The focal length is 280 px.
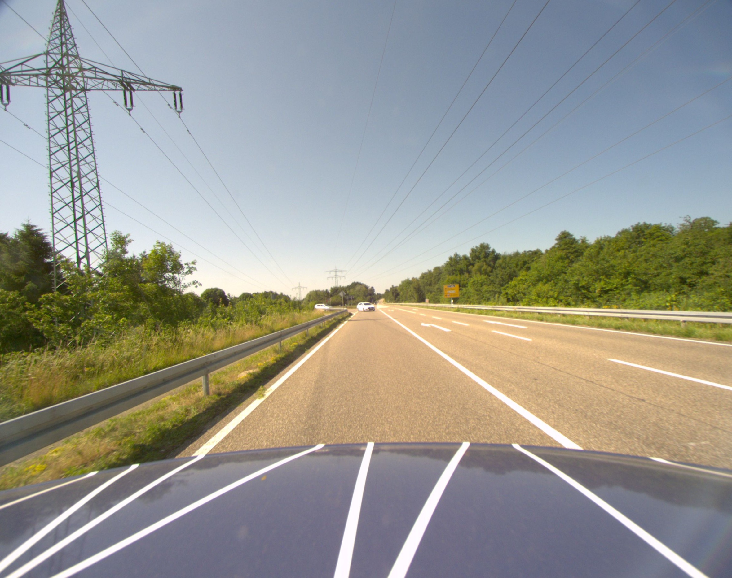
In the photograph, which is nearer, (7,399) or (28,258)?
(7,399)

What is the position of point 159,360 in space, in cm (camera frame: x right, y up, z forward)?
(-595, -207, 817)

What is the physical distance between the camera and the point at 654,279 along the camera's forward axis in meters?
37.0

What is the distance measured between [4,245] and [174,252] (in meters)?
28.6

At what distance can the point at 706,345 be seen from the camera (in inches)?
307

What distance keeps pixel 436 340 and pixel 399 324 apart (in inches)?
316

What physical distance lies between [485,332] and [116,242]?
21725 millimetres

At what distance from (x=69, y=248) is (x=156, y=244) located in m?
6.26

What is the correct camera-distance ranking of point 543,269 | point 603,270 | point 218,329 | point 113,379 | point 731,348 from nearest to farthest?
point 113,379
point 731,348
point 218,329
point 603,270
point 543,269

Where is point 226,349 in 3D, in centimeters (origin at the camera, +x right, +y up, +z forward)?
(-590, -261, 1198)

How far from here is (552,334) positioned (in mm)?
11580

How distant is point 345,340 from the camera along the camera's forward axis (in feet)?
40.1

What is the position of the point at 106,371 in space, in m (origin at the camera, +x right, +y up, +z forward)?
(-6.65, -2.12, 7.30)

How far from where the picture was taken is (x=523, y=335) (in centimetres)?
1177

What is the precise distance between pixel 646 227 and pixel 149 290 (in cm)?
9258

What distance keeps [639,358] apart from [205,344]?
43.3 feet

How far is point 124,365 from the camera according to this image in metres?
7.83

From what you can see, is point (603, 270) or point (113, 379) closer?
point (113, 379)

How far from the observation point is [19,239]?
28490mm

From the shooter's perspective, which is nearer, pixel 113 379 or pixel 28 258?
pixel 113 379

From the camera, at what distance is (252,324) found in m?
17.6

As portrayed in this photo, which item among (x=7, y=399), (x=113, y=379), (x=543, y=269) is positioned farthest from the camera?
(x=543, y=269)

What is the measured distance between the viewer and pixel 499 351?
28.1 ft
